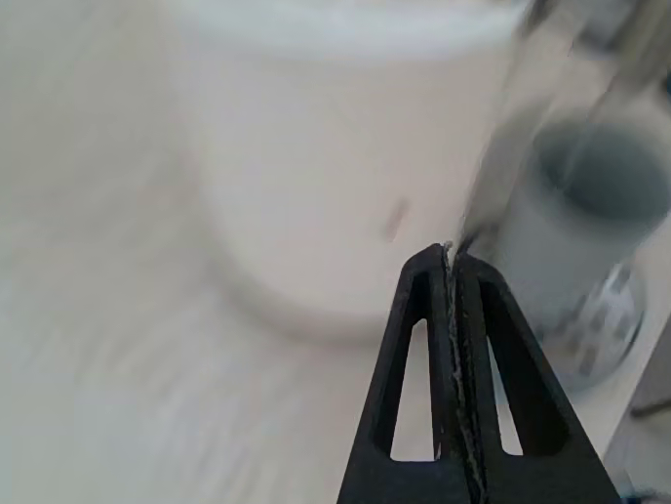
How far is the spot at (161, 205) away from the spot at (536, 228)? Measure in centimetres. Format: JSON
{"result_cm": 30.7}
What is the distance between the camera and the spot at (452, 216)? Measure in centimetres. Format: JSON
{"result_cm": 34.6}
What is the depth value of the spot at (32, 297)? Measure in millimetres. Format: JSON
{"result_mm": 466}
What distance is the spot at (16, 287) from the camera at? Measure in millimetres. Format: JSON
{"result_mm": 470}
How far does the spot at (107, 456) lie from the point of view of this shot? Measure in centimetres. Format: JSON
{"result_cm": 39.6}
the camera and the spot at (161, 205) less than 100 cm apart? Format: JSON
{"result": true}
